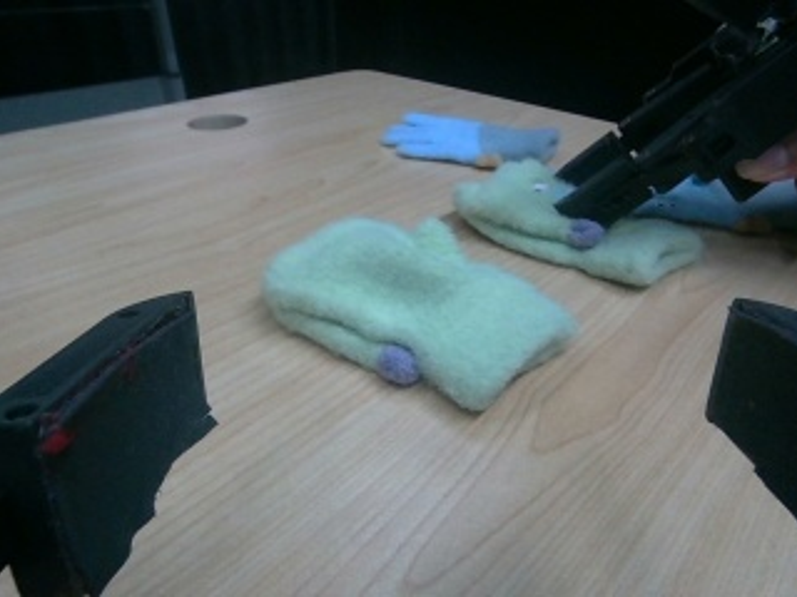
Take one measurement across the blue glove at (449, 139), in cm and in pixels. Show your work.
True size ≈ 12.6 cm
Edges: (388, 132), (553, 153)
Size in pixels = sqrt((553 - 388)^2 + (153 - 132)^2) = 166 px
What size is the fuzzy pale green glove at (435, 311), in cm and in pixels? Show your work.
True size ≈ 10.7 cm
Edges: (298, 241), (538, 364)
Size in pixels = sqrt((538 - 298)^2 + (364 - 241)^2) = 270 px
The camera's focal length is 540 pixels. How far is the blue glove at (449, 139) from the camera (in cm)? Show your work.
Distance from the camera = focal length * true size / size in pixels = 540 * 12.6 / 166 = 41.0 cm
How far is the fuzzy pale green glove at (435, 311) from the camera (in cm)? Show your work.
Distance from the camera = focal length * true size / size in pixels = 540 * 10.7 / 270 = 21.4 cm
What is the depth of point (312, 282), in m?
0.210
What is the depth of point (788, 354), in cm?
7.6
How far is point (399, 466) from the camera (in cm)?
16.2
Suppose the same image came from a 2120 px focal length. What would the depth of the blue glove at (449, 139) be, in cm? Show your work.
Distance from the camera = focal length * true size / size in pixels = 2120 * 12.6 / 166 = 160.9 cm
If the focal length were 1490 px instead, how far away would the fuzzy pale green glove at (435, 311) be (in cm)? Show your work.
Distance from the camera = focal length * true size / size in pixels = 1490 * 10.7 / 270 = 59.0 cm
